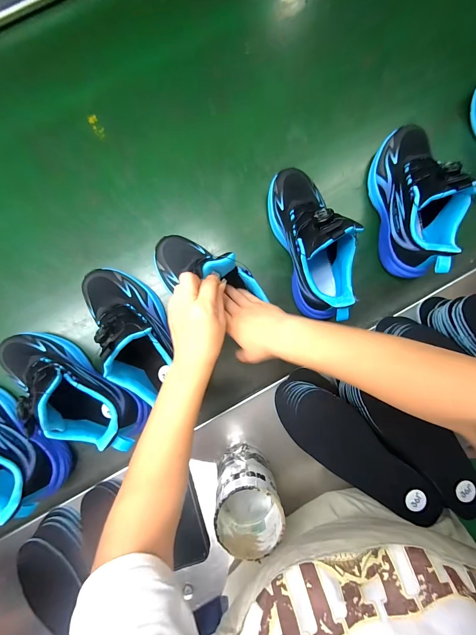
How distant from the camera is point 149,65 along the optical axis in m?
0.537

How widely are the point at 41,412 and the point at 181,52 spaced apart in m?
0.673

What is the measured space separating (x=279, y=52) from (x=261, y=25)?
0.069 metres

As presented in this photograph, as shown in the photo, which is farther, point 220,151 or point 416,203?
point 220,151

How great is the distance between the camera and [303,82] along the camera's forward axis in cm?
51.2

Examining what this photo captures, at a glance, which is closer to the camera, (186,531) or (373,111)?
(186,531)

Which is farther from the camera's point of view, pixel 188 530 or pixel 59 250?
pixel 59 250

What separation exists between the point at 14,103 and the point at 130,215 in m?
0.283

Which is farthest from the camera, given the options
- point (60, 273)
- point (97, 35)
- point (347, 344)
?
point (97, 35)

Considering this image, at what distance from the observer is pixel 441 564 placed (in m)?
0.187

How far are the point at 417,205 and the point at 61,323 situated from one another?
0.588m

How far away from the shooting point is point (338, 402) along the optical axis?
1.224 feet

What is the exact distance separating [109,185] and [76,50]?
0.286 metres

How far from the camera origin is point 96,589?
223 millimetres

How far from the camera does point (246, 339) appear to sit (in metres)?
0.341

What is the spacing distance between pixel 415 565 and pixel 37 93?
80.4cm

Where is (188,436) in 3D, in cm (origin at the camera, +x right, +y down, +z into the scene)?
(-5.1, 12.5, 29.5)

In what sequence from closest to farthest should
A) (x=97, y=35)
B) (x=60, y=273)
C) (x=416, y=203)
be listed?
(x=416, y=203), (x=60, y=273), (x=97, y=35)

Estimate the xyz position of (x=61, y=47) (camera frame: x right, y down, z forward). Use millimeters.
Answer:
(-328, -503, 518)

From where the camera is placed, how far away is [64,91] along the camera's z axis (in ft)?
1.665

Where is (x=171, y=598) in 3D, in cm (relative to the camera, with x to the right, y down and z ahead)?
(-5.1, 21.7, 21.7)

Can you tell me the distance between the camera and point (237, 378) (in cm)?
46.9

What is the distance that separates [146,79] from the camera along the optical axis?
0.527 m
